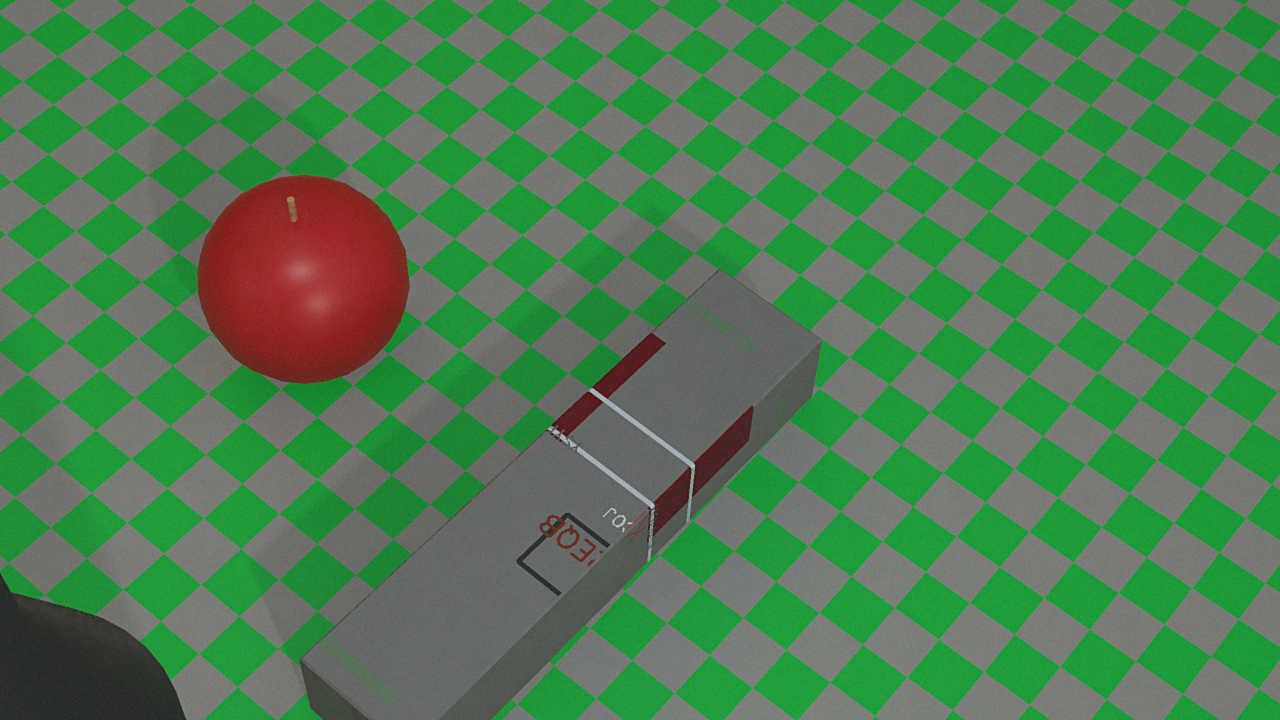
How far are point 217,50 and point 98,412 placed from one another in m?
0.173

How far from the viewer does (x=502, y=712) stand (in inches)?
25.40

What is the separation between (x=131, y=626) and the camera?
658 millimetres

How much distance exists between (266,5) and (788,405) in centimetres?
28.2

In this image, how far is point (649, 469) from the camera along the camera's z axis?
0.656m

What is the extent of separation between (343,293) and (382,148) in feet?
0.404

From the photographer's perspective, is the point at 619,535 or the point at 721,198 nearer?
the point at 619,535

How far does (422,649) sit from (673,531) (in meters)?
0.105

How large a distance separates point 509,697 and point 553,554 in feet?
0.161

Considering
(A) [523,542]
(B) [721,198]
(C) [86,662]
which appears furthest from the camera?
(B) [721,198]

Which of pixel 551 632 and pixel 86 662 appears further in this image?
pixel 551 632

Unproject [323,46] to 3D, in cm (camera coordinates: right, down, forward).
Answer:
(-12.6, -12.5, 80.6)

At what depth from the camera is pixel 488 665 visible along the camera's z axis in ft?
2.015

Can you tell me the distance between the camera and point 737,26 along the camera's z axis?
0.820m

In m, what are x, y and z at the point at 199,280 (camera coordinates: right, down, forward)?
(-0.149, -0.027, 0.685)

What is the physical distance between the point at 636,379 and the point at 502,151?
144 millimetres

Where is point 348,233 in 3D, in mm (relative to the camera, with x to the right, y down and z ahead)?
(-97, -42, 673)

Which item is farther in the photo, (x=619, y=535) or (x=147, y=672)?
(x=619, y=535)

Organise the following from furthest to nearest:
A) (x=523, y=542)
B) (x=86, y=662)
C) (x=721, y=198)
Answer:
(x=721, y=198) → (x=523, y=542) → (x=86, y=662)

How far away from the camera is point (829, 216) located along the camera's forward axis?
0.765 metres

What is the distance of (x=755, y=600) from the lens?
0.671 m

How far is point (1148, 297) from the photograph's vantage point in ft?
2.455

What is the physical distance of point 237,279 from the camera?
668 millimetres
